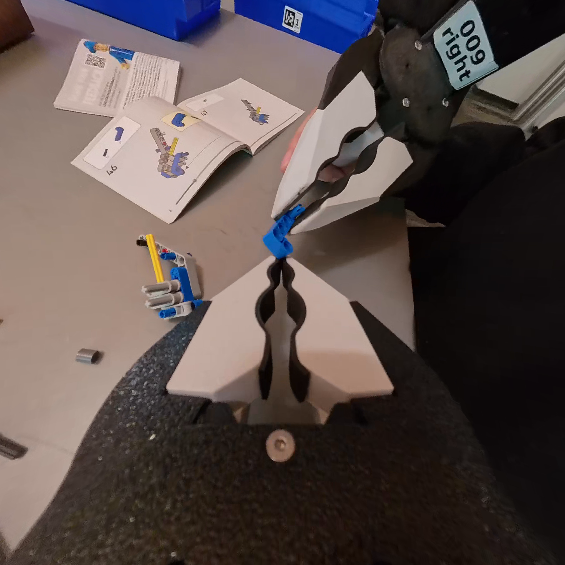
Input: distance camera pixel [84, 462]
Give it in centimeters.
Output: approximately 5.0 centimeters
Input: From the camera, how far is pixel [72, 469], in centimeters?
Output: approximately 5.2 centimeters
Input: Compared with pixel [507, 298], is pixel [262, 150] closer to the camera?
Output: no
